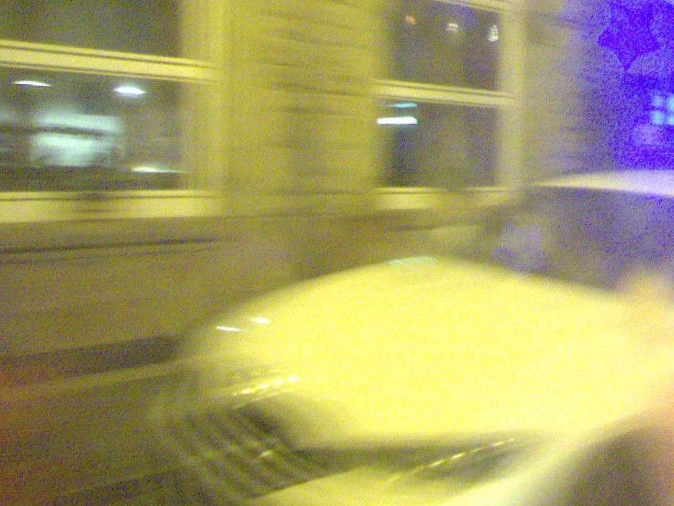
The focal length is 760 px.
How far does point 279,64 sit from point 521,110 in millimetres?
2945

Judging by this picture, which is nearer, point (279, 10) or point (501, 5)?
point (279, 10)

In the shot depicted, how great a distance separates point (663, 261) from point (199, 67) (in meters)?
3.61

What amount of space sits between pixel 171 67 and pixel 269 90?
71 centimetres

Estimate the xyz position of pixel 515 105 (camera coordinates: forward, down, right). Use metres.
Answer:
(7.62, -1.46, 1.84)

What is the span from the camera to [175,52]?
19.4ft

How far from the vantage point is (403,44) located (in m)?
10.2

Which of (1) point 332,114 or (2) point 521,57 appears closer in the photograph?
(1) point 332,114

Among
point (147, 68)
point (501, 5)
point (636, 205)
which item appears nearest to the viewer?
point (636, 205)

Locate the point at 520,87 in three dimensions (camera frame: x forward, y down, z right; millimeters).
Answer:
(7545, -1629, 1882)

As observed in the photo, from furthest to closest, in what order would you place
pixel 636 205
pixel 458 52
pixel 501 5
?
pixel 458 52 → pixel 501 5 → pixel 636 205

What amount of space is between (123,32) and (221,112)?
848 millimetres

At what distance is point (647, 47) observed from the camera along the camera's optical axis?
16.2 metres

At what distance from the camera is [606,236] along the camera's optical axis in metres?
4.17

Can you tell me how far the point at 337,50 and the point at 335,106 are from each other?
0.42 metres

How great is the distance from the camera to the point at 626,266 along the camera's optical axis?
4.30 meters

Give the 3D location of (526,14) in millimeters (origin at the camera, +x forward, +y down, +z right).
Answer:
(7386, -2321, 1917)

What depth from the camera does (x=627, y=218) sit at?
3.91 metres

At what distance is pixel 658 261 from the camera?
13.7 ft

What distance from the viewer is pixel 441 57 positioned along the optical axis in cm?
865

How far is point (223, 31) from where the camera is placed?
5.62 meters

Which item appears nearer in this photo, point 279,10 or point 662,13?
point 279,10

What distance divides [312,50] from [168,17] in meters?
1.18
